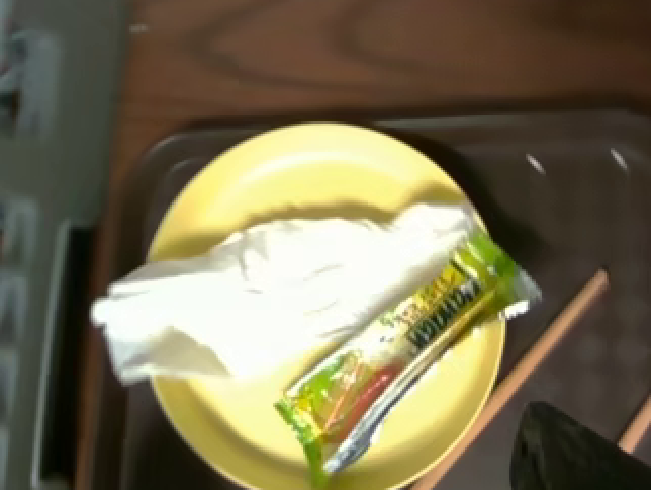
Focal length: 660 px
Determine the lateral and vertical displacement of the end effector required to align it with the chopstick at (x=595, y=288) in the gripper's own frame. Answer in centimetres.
Right by 16.0 cm and down by 7.8 cm
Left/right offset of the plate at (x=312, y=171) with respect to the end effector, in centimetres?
Right by 4.0 cm
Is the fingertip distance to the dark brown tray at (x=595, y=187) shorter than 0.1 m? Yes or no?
No
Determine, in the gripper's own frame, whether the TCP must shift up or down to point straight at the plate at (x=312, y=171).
Down
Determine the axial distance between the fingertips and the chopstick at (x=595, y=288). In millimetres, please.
181 mm
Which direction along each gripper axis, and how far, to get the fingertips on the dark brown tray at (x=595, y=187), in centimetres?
Right by 16.5 cm, down by 4.1 cm and forward by 20.8 cm
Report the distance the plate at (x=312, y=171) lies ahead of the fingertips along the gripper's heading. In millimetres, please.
253 mm
